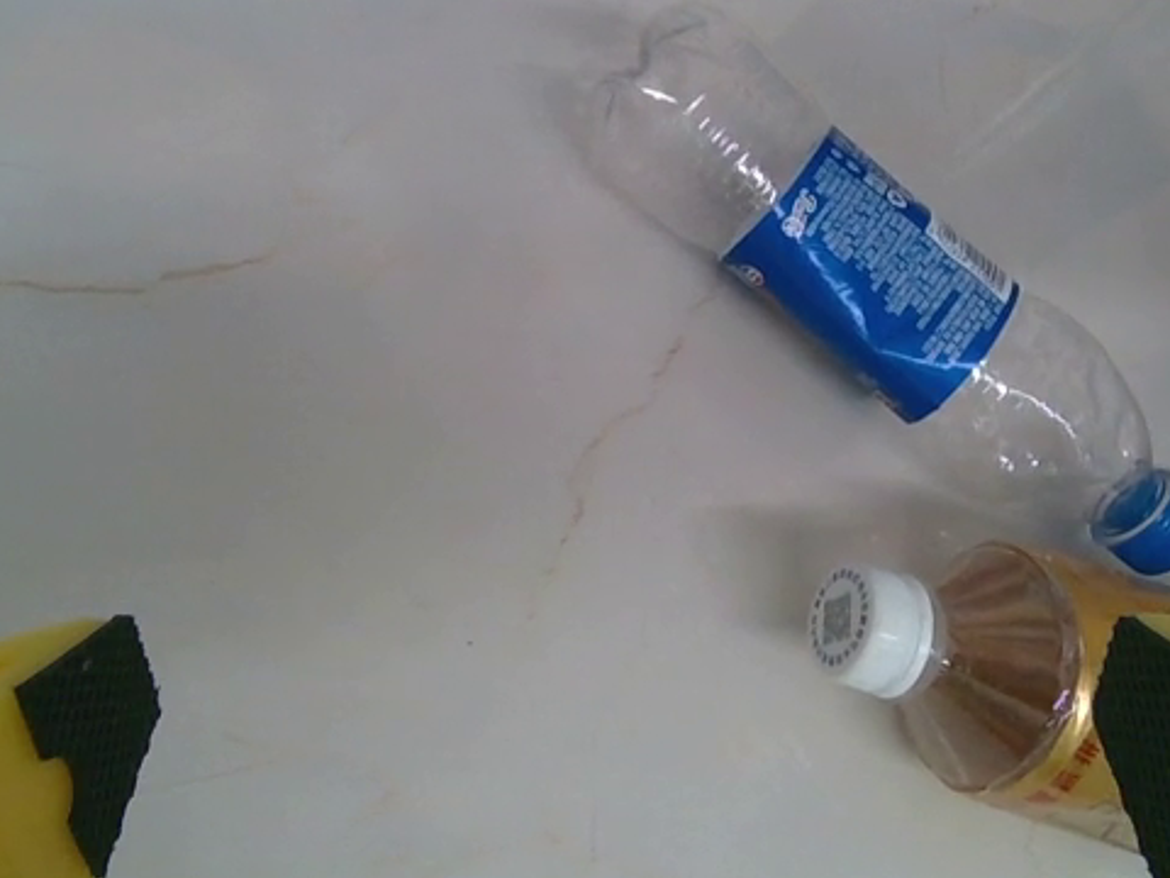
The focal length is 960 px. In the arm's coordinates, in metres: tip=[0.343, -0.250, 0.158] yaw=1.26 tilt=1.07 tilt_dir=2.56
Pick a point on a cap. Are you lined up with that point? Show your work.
Cap: at (873, 615)
Where the gripper would land if lowered straight down: (327, 790)
Error right in the picture ~ 0.113 m
Error up in the picture ~ 0.037 m
Picture right, in the arm's axes = (cos(yaw), sin(yaw)) = (cos(1.26), sin(1.26)) = (0.306, 0.952)
Picture up, in the arm's axes = (-sin(yaw), cos(yaw)) = (-0.952, 0.306)
Move = error right * picture right + error up * picture up = 0.113 * (0.306, 0.952) + 0.037 * (-0.952, 0.306) = (-0.001, 0.119) m
Goal = tip + move = (0.343, -0.250) + (-0.001, 0.119) = (0.342, -0.131) m
Distance to move = sqrt((-0.001)**2 + 0.119**2) = 0.119 m
Lined up (within 0.02 m)? 0.119 >= 0.02, so no
